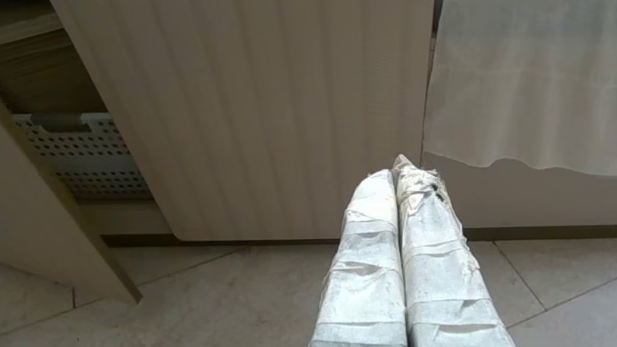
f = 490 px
**depth of the spot at (303, 70)**
Around 60.2 cm.

**depth of the spot at (302, 40)**
Around 57.3 cm.

**What's the camera depth reading for the spot at (117, 257)?**
Around 93.2 cm.

**For the spot at (238, 271) and the spot at (513, 165), how much farther from the camera is the first?**
Around 16.8 cm.

**Between the spot at (501, 199) and the spot at (128, 244), what's closest to the camera?**
The spot at (501, 199).

**What is the true 3D distance from the spot at (128, 244) to the spot at (501, 199)?**
Around 67.9 cm.

